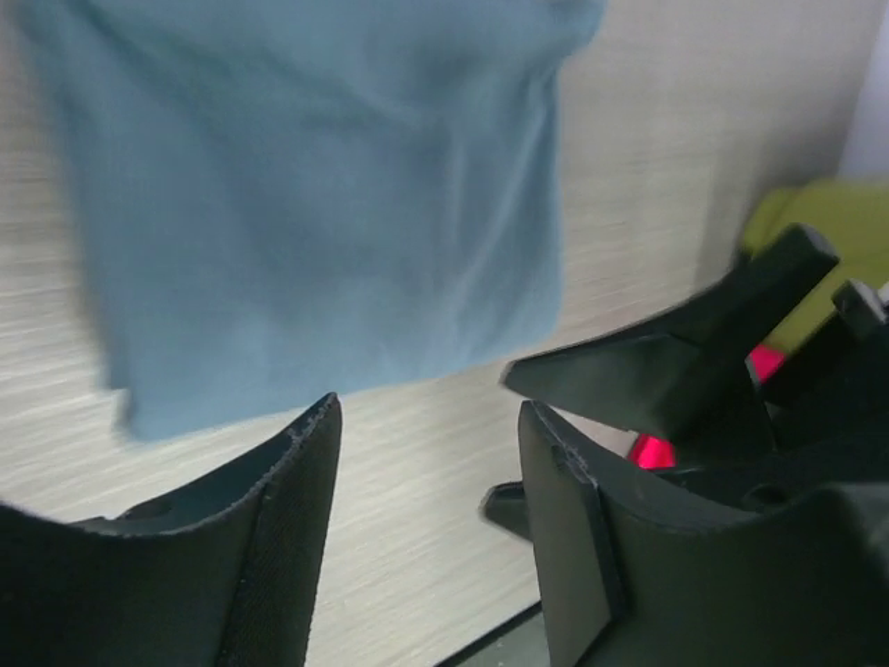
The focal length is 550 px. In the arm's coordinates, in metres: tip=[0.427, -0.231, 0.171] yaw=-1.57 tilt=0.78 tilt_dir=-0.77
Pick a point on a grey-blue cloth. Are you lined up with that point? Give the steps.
Grey-blue cloth: at (313, 181)
Going straight down, the gripper lands at: (266, 290)
Gap right in the image ~ 0.030 m
Gap up in the image ~ 0.049 m
Image right, in the arm's axes = (cos(yaw), sin(yaw)) = (cos(-1.57), sin(-1.57)) = (0.001, -1.000)
Image up, in the arm's axes = (-sin(yaw), cos(yaw)) = (1.000, 0.001)
Move = gap right * image right + gap up * image up = 0.030 * (0.001, -1.000) + 0.049 * (1.000, 0.001) = (0.049, -0.030) m
New position = tip + move = (0.427, -0.231) + (0.049, -0.030) = (0.476, -0.261) m
Distance to move = sqrt(0.049**2 + (-0.030)**2) = 0.057 m
Lined up (within 0.02 m)? 0.057 >= 0.02, so no
